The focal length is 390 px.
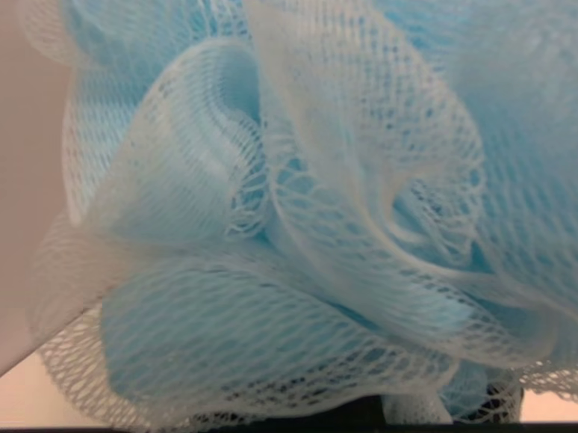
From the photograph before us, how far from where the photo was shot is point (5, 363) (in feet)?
1.026

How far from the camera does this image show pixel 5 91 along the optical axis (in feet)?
0.653

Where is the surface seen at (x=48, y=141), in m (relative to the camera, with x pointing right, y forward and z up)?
(-0.142, 0.230, 0.045)

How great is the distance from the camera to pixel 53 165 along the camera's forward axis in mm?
241

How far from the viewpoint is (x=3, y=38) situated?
0.186 m

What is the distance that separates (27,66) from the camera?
0.199 meters

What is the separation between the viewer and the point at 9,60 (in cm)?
19.2

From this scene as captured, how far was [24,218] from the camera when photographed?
0.249m

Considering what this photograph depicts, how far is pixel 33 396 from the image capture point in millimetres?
308

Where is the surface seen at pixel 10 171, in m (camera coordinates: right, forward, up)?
(-0.161, 0.225, 0.026)
